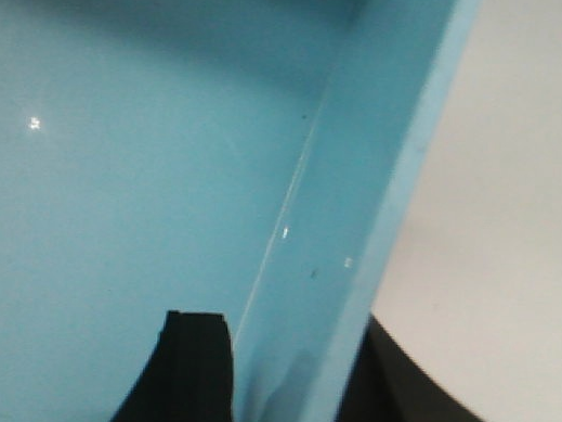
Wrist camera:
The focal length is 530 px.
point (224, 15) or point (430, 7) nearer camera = point (430, 7)
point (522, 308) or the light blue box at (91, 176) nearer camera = the light blue box at (91, 176)
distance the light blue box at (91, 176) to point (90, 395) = 7.4 centimetres
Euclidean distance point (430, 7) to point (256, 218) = 10.1 centimetres
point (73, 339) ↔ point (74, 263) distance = 2.6 centimetres
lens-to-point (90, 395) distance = 18.0 centimetres
